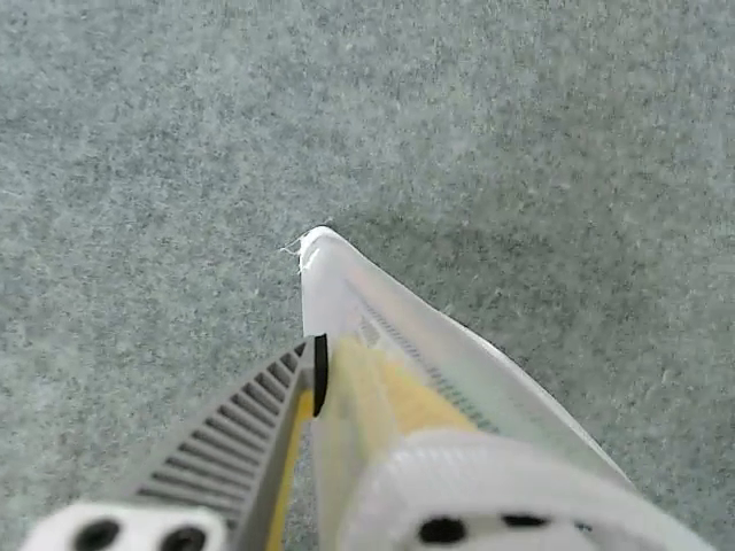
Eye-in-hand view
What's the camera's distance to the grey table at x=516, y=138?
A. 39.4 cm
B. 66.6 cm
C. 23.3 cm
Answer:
C
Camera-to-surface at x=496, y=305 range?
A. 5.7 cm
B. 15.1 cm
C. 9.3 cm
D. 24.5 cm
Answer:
D
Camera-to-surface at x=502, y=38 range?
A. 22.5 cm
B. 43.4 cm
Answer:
A
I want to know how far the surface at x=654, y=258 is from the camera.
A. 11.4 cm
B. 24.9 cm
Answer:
B
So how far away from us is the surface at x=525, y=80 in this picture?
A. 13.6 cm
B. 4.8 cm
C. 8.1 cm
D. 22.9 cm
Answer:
D
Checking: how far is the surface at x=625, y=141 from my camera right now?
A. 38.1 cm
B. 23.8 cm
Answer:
B
